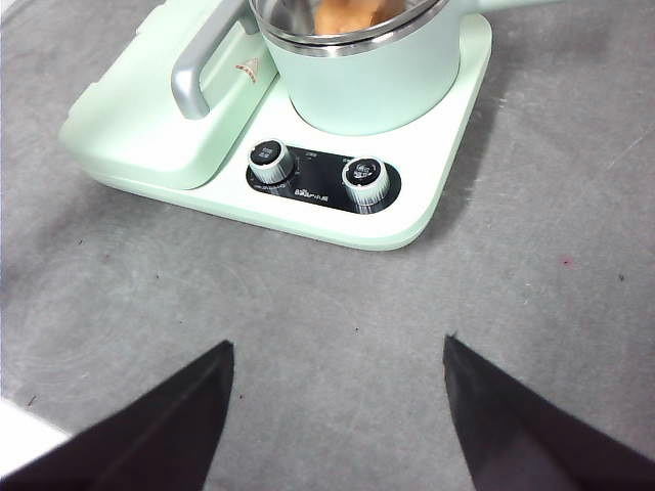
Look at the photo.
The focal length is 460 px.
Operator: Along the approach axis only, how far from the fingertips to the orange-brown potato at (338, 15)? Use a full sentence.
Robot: In the gripper's forward direction, the gap from the tips to the orange-brown potato at (338, 15) measures 0.276 m.
